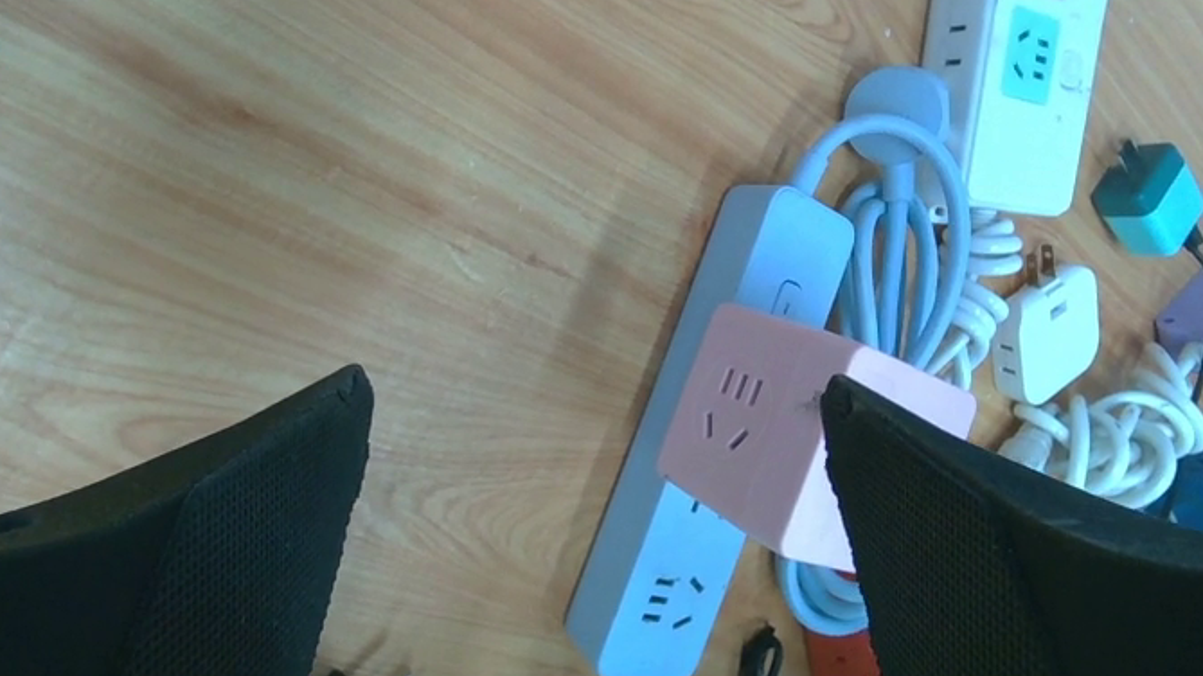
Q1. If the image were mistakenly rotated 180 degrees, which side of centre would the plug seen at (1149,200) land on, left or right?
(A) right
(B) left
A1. B

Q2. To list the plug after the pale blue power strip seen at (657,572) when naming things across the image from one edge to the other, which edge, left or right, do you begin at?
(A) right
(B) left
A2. B

